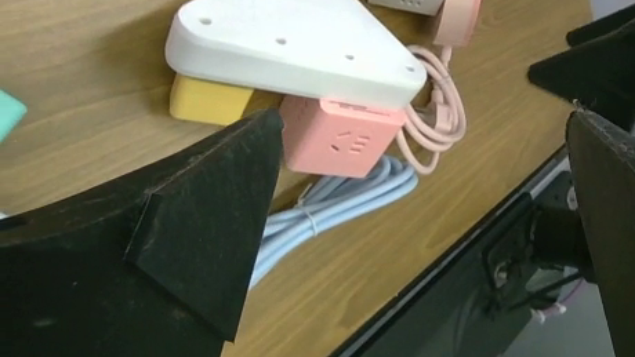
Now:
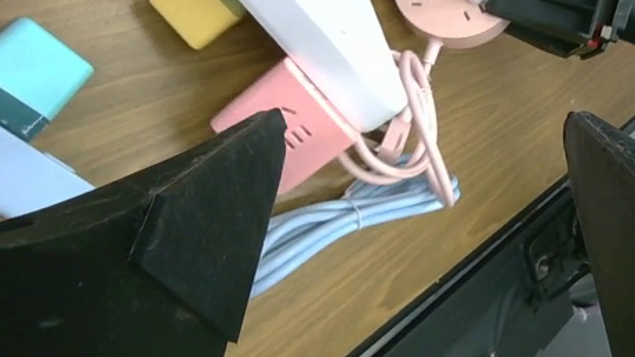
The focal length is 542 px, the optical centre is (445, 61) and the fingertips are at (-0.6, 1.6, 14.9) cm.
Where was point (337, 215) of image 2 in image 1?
[290, 224]
